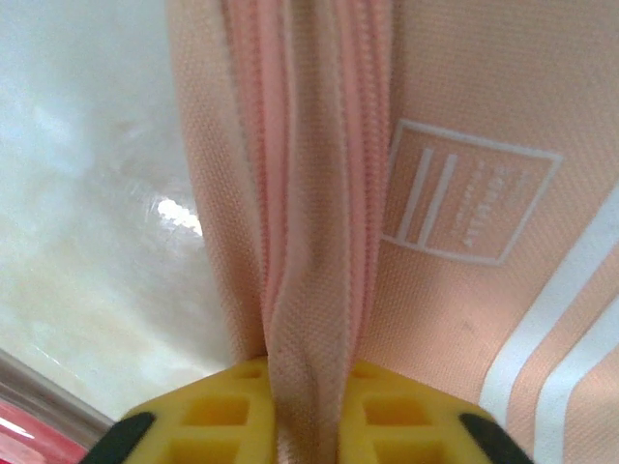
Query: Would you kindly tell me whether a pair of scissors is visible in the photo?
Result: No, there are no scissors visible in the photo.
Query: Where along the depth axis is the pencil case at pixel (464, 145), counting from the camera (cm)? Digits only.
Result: 7.1
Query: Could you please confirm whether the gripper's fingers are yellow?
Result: Yes, the gripper's fingers at the bottom of the photo are yellow.
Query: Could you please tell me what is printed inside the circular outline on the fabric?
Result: The printed outline is actually a square rather than a circle, and it holds two bars and some small lettering.
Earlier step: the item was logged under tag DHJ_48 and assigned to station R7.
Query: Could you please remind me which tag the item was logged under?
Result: The item was logged under tag DHJ_48.
